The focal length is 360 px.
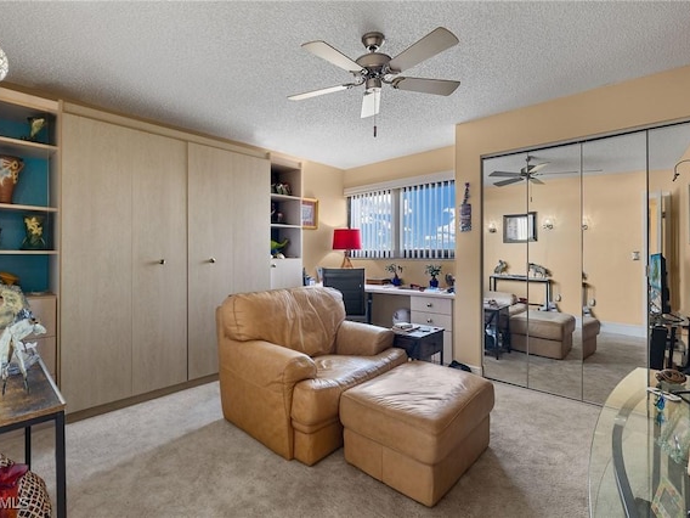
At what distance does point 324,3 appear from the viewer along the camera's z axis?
1.80 meters

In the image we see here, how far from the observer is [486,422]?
220cm

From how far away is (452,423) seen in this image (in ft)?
5.81

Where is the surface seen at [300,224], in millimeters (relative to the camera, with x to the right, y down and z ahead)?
(-534, -411, 4270)

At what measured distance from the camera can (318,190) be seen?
16.6ft

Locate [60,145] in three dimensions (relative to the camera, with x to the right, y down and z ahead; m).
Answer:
(-2.02, -0.80, 2.49)

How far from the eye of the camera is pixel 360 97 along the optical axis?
9.47 feet

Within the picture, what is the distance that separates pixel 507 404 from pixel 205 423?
231 centimetres

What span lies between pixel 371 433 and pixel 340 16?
219cm

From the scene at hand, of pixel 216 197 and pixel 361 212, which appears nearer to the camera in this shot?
pixel 216 197

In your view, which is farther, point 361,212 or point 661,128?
point 361,212

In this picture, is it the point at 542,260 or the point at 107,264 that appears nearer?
the point at 107,264

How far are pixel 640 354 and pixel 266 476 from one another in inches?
110

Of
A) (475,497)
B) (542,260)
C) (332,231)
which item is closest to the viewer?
(475,497)

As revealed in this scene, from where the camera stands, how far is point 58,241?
2.49 meters

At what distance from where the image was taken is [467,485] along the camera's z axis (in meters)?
1.88

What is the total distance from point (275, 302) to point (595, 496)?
202 centimetres

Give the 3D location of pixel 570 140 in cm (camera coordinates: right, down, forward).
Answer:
(184, -97, 301)

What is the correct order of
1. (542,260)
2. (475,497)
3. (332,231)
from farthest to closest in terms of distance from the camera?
(332,231), (542,260), (475,497)

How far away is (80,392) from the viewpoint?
8.45 feet

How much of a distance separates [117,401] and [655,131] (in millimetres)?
4519

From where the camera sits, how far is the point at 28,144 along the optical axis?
2.40 meters

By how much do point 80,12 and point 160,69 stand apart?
61 cm
